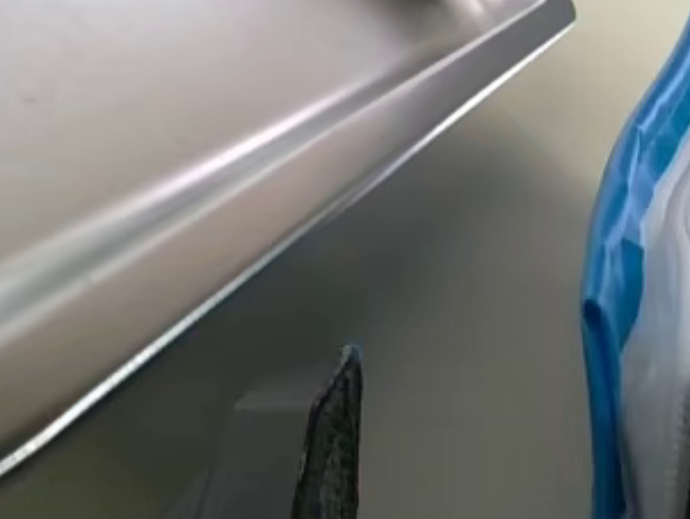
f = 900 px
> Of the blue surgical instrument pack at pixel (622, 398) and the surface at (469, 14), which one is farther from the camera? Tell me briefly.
That's the surface at (469, 14).
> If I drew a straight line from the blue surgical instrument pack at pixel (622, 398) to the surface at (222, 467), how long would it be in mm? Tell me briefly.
I'd say 41 millimeters.
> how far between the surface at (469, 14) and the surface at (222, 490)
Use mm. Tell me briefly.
Just about 237 millimeters.
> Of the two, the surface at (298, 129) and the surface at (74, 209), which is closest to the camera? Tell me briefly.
Pretty sure it's the surface at (74, 209).
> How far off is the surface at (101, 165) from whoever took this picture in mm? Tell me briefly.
The surface at (101, 165) sits about 157 millimeters away.
